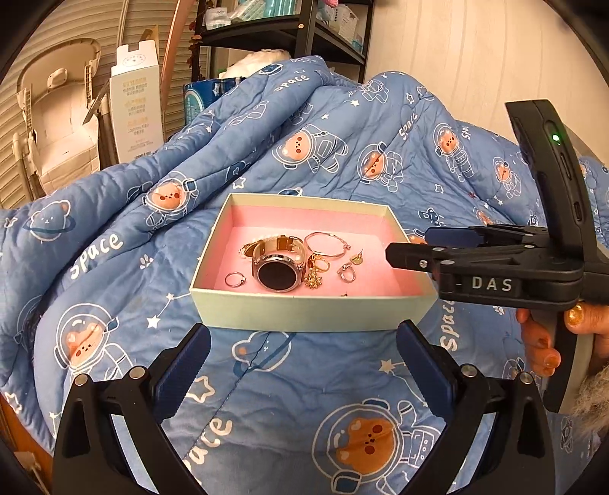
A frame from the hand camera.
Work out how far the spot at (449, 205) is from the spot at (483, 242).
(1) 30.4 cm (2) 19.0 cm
1
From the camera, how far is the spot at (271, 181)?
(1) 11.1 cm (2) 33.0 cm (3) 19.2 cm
2
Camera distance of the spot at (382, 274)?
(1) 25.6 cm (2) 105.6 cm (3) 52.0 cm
1
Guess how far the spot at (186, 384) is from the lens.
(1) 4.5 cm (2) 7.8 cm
2
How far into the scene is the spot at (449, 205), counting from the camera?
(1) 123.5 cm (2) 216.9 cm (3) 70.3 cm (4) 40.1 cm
4
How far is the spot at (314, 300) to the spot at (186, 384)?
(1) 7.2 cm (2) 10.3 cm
2
